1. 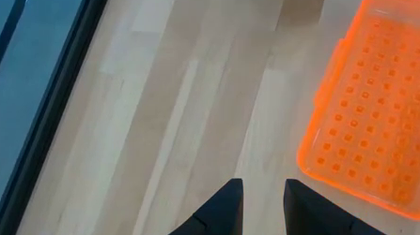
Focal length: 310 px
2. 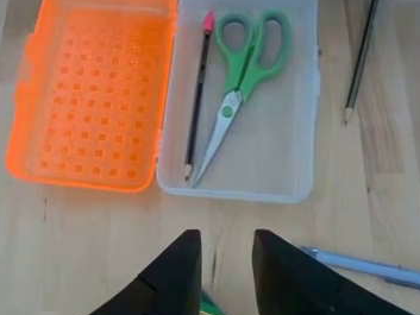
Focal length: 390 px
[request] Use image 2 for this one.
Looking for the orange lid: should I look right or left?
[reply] left
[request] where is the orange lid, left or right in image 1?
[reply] right
